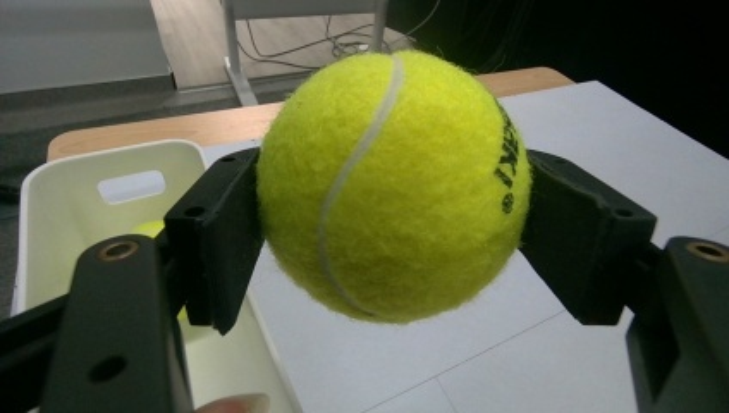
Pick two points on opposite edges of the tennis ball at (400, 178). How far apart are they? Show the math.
Real span ≈ 6.6 cm
Edge pixels: (296, 283), (487, 92)
Span in the image = √((487 − 296)² + (283 − 92)²) = 270 px
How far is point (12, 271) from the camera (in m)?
1.00
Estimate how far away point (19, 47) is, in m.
1.39
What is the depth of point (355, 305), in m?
0.09
